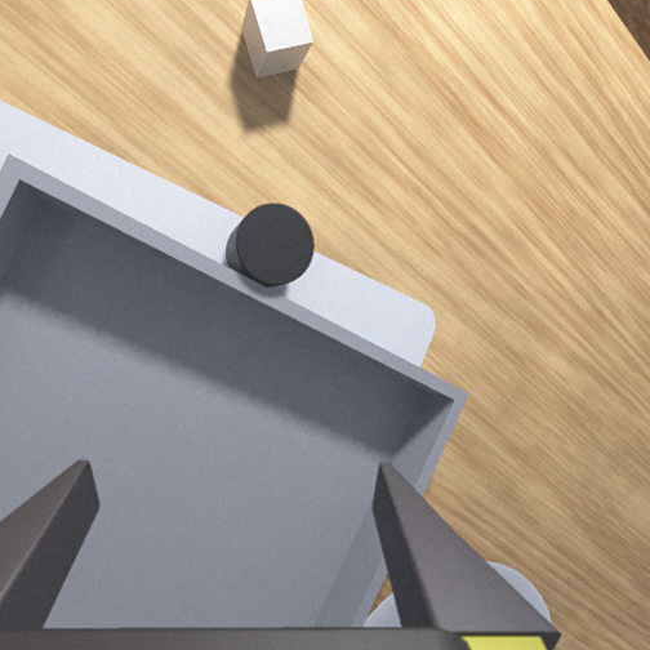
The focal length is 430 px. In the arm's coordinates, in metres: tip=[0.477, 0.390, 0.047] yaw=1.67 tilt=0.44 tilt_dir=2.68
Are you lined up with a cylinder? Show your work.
Cylinder: at (271, 245)
Spot straight below the gripper: (201, 393)
Offset right in the image ≈ 0.030 m
Offset up in the image ≈ 0.079 m
Image right, in the arm's axes = (cos(yaw), sin(yaw)) = (cos(1.67), sin(1.67)) = (-0.099, 0.995)
Image up, in the arm's axes = (-sin(yaw), cos(yaw)) = (-0.995, -0.099)
Move = offset right · image right + offset up · image up = 0.030 · (-0.099, 0.995) + 0.079 · (-0.995, -0.099) = (-0.082, 0.022) m
New position = tip + move = (0.477, 0.390) + (-0.082, 0.022) = (0.395, 0.412) m
Distance to move = √((-0.082)² + 0.022²) = 0.085 m
Lined up (within 0.02 m)? 0.085 ≥ 0.02, so no
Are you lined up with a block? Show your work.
Block: at (276, 32)
Spot straight below the gripper: (201, 393)
Offset right in the image ≈ 0.035 m
Offset up in the image ≈ 0.185 m
Image right, in the arm's axes = (cos(yaw), sin(yaw)) = (cos(1.67), sin(1.67)) = (-0.099, 0.995)
Image up, in the arm's axes = (-sin(yaw), cos(yaw)) = (-0.995, -0.099)
Move = offset right · image right + offset up · image up = 0.035 · (-0.099, 0.995) + 0.185 · (-0.995, -0.099) = (-0.188, 0.017) m
New position = tip + move = (0.477, 0.390) + (-0.188, 0.017) = (0.289, 0.407) m
Distance to move = √((-0.188)² + 0.017²) = 0.189 m
Lined up (within 0.02 m)? 0.189 ≥ 0.02, so no
